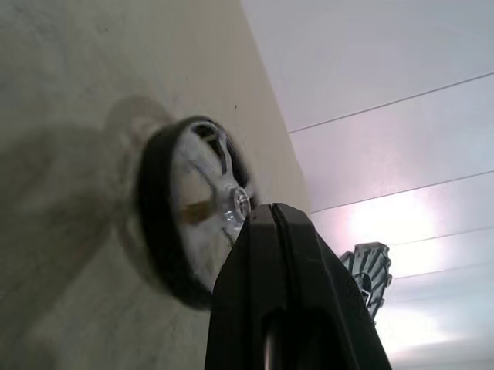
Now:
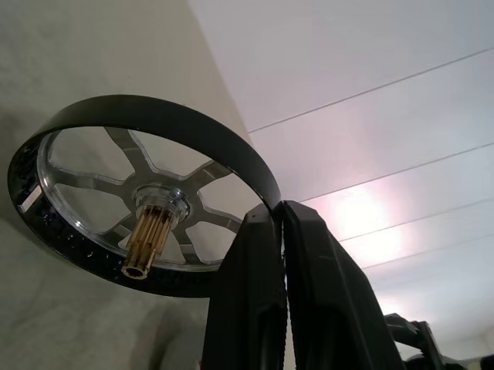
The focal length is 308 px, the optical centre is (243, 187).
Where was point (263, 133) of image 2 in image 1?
[303, 135]
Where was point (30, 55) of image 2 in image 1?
[84, 53]
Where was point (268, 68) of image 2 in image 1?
[314, 65]
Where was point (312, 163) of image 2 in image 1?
[351, 166]
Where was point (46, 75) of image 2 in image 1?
[102, 79]
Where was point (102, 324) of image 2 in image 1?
out of view
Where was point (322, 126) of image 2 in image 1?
[365, 129]
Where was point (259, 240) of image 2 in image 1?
on the gripper
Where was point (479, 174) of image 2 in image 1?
out of view
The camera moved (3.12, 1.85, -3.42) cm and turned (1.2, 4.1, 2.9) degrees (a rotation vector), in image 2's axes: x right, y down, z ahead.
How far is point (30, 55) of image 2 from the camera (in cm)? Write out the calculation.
Same point in image 1: (84, 53)
Lens distortion: small
Corrected for the turn = (84, 53) rotated by (-1.2, -4.1, -2.9) degrees = (50, 64)
Disparity in x = 50 - 30 = 20 px
Pixels from centre = 50 - 243 = -193 px
Depth = (focal length * move right - pixels from centre * move ahead) / disparity = (308 * 3.12 - (-193) * (-3.42)) / 20 = (960.96 - 660.06) / 20 = 300.9 / 20 = 15.0 cm
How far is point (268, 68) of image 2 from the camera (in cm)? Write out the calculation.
Same point in image 1: (314, 65)
Lens distortion: small
Corrected for the turn = (314, 65) rotated by (-1.2, -4.1, -2.9) degrees = (285, 71)
Disparity in x = 285 - 268 = 17 px
Pixels from centre = 285 - 243 = 42 px
Depth = (focal length * move right - pixels from centre * move ahead) / disparity = (308 * 3.12 - 42 * (-3.42)) / 17 = (960.96 - (-143.64)) / 17 = 1104.6 / 17 = 65.0 cm
